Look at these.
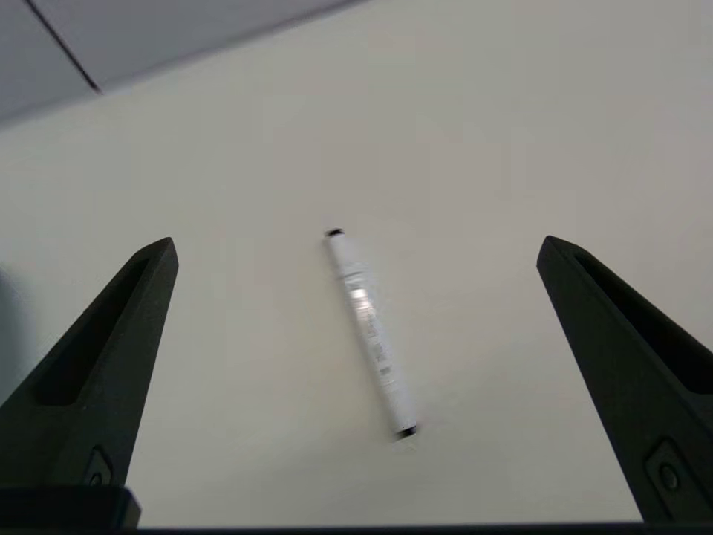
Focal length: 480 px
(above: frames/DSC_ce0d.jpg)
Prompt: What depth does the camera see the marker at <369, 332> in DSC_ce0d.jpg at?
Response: 13.8 inches

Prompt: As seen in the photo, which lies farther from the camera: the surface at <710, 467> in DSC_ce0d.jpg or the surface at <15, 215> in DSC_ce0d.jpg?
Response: The surface at <15, 215> in DSC_ce0d.jpg

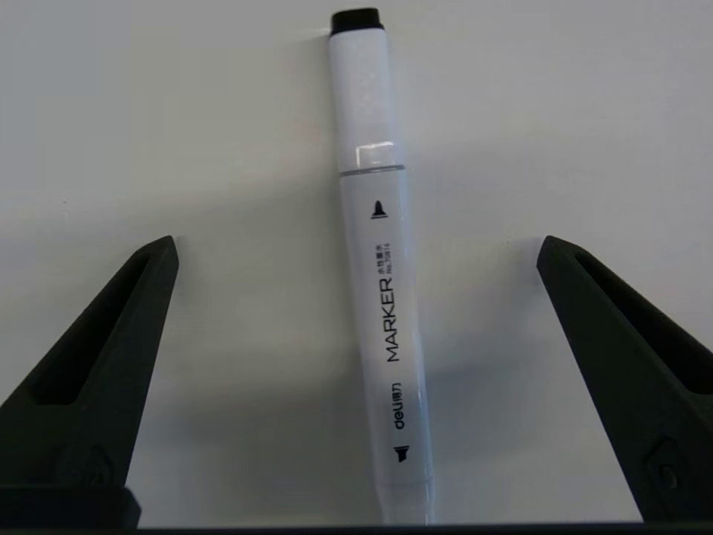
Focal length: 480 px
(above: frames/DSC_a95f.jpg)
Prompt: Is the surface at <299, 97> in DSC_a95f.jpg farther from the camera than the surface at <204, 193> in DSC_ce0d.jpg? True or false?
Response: False

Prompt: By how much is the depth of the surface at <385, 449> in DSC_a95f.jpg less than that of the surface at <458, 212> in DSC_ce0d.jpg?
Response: 10.1 inches

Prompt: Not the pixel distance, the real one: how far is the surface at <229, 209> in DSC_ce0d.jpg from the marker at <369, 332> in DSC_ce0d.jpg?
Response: 5.7 inches

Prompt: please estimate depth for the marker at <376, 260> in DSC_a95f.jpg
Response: 4.7 inches

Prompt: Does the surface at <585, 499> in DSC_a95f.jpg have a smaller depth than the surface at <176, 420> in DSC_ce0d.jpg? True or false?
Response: True

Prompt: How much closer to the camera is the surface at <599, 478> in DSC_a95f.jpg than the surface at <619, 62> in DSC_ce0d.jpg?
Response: 10.9 inches

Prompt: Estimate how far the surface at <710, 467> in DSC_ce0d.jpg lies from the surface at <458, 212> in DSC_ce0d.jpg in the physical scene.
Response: 12.7 inches

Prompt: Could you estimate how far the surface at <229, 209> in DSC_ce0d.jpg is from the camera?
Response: 14.7 inches

